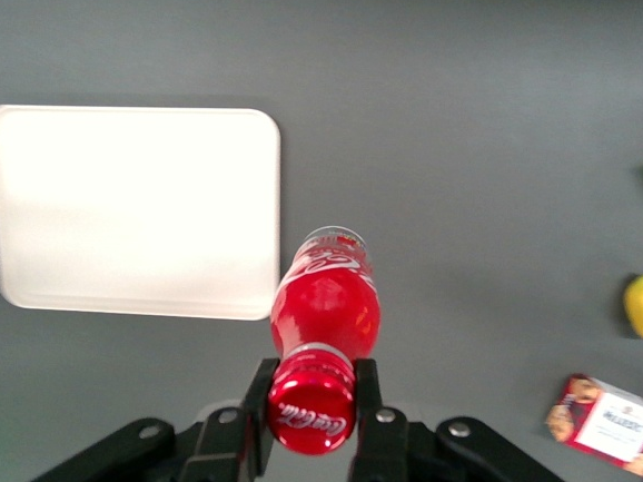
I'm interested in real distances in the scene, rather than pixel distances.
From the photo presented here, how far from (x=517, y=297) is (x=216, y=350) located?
40.4 cm

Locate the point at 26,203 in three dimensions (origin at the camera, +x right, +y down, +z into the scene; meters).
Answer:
(-0.390, -0.050, 0.578)

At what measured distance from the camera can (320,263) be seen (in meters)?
0.208

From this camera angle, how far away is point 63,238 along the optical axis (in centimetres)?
58.1

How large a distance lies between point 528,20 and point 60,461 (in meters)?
0.866

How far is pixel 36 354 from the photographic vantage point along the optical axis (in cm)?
61.7

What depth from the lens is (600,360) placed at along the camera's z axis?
539mm

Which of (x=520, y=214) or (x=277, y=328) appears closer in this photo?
(x=277, y=328)

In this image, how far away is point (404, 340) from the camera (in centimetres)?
56.1

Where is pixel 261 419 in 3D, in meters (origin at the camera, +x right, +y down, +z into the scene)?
(-0.017, 0.050, 0.122)

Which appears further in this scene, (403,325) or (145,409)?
(145,409)

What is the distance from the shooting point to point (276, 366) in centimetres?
14.3

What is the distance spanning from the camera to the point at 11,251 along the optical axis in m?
0.592

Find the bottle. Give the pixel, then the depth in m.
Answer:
(324, 307), 0.176 m

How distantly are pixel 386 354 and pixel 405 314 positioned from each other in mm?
61

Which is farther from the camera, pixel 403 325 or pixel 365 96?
pixel 403 325

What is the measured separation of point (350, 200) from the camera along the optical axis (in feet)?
1.764

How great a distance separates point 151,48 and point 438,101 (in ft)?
1.173
